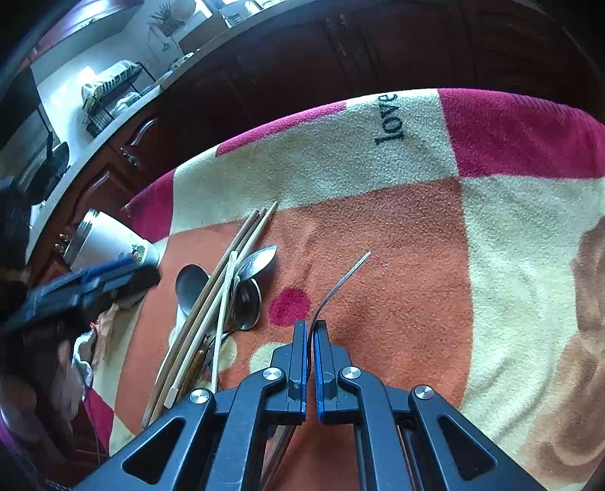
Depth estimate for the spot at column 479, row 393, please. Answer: 8.3 cm
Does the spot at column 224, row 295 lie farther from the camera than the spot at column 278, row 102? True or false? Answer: false
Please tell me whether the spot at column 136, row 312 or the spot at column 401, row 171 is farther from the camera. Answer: the spot at column 136, row 312
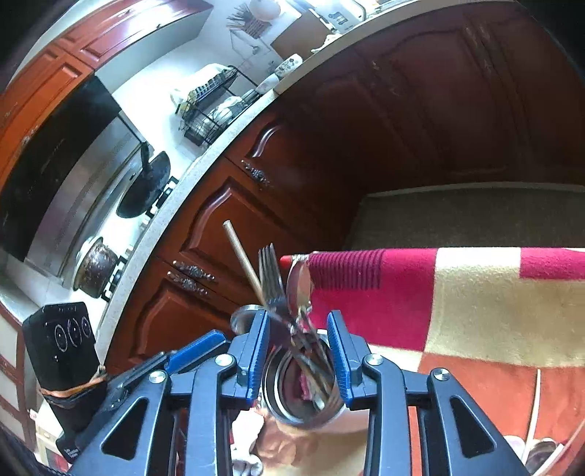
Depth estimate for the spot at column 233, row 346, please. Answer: 9.1 cm
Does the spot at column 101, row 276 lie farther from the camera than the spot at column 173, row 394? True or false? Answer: true
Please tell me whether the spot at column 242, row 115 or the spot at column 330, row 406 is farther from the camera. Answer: the spot at column 242, row 115
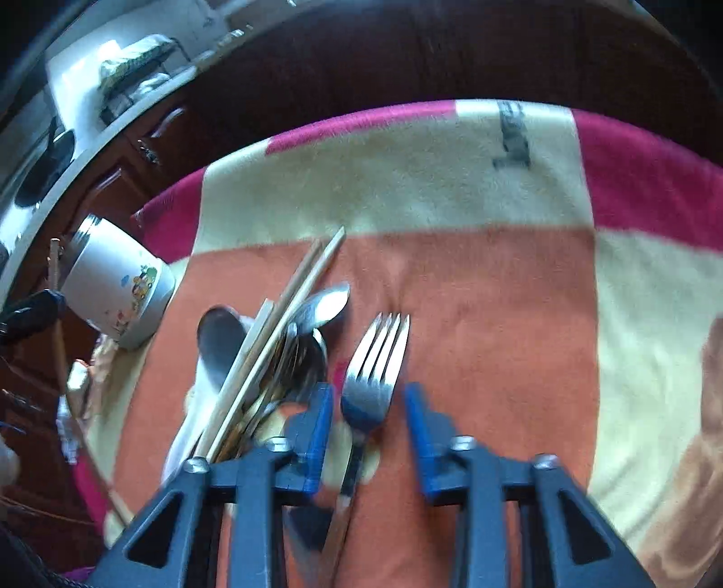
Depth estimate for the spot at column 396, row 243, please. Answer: 16.2 cm
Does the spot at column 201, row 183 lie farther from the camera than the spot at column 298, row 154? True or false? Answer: true
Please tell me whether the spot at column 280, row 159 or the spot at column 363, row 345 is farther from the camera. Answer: the spot at column 280, row 159
